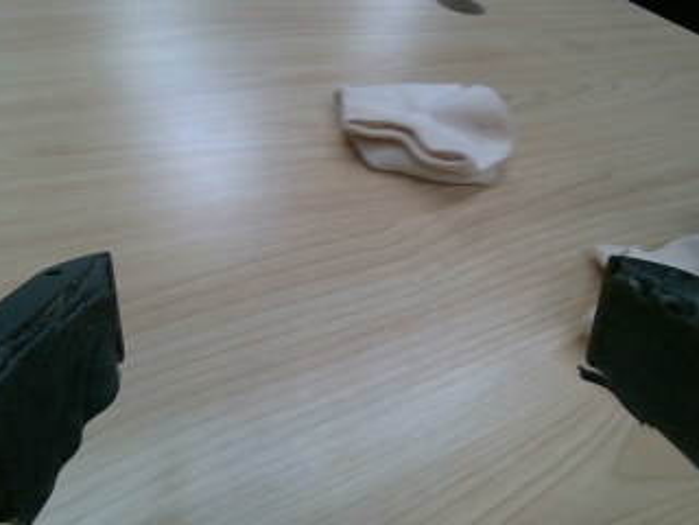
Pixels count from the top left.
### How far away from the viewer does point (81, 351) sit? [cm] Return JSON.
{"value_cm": 7.2}

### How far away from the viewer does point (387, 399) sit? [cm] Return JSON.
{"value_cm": 16.8}

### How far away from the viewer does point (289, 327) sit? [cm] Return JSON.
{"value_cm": 17.9}

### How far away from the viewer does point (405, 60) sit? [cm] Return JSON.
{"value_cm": 36.3}

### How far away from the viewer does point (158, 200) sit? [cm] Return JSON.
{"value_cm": 21.0}

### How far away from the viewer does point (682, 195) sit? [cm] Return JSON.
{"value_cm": 30.3}

